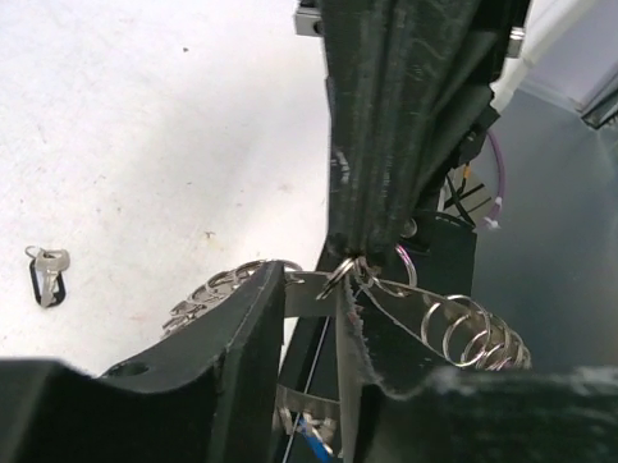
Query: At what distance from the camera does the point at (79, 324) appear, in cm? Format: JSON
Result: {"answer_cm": 41.1}
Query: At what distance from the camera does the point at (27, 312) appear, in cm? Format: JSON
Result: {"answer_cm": 40.6}
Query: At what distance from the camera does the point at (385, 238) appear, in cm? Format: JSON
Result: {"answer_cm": 13.3}
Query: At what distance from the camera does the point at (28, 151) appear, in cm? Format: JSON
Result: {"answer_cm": 48.3}
